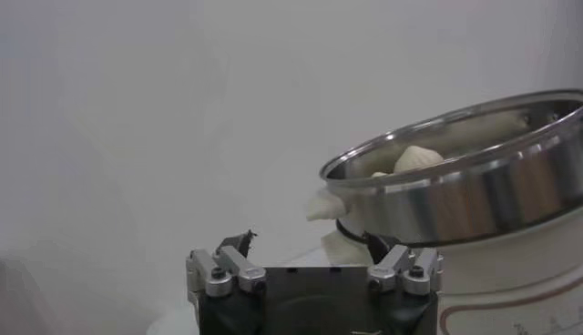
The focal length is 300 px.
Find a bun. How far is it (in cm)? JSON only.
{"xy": [414, 158], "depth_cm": 43.1}
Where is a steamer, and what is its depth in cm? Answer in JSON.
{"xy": [474, 195], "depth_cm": 25.7}
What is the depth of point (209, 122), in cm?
63.0
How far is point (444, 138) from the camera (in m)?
0.46
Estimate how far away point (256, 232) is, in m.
0.68
